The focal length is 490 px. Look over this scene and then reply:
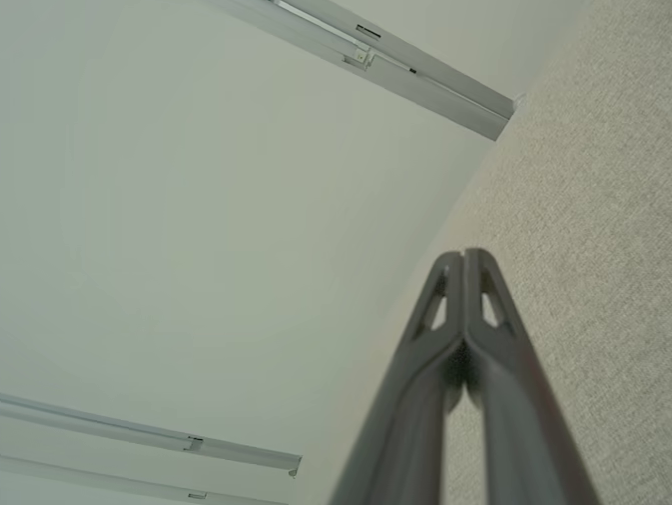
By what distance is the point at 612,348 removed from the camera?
0.675ft

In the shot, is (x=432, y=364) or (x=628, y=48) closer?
(x=432, y=364)

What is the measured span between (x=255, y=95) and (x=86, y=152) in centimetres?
28.3

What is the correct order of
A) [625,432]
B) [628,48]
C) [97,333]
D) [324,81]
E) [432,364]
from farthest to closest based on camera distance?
1. [97,333]
2. [324,81]
3. [628,48]
4. [625,432]
5. [432,364]

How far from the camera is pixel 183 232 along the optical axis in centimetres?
92.6

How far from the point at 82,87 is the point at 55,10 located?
106 mm

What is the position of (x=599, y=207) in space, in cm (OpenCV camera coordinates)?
(14.2, -2.4, 24.4)

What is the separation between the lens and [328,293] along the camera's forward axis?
3.261 ft

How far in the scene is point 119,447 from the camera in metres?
1.250

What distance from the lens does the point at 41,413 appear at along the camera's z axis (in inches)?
49.67

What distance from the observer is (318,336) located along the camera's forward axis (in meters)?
1.066

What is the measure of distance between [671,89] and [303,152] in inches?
25.11

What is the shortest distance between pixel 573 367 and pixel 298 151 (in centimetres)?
65.1

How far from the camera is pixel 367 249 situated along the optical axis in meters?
0.920

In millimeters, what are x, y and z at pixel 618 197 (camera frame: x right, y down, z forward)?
(146, -28, 232)

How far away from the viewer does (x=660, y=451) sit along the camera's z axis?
0.169 metres

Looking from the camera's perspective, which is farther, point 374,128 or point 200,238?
point 200,238

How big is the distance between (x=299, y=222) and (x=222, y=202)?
12.9 cm

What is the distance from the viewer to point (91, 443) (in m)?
1.235

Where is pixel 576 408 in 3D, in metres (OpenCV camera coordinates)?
(0.112, 0.074, 0.217)

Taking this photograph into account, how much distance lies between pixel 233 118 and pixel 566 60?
0.553 meters

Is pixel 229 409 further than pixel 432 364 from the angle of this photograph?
Yes

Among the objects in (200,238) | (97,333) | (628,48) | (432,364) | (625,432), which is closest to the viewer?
(432,364)
